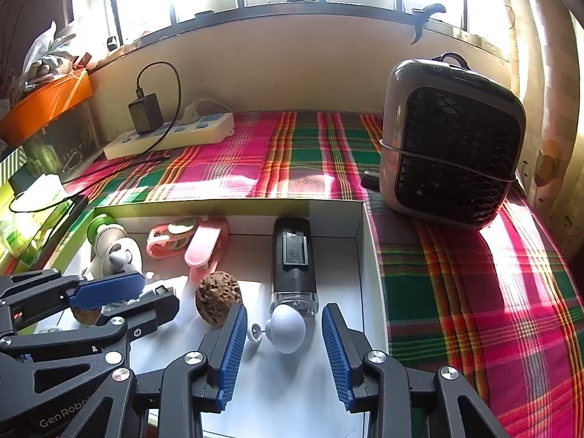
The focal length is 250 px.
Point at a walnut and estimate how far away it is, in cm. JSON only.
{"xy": [217, 291], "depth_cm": 12.6}
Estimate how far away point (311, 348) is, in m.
0.128
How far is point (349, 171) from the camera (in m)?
0.253
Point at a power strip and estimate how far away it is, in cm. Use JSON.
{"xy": [211, 128], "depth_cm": 31.5}
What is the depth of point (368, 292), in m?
0.130
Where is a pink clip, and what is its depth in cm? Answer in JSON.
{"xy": [204, 252], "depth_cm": 15.0}
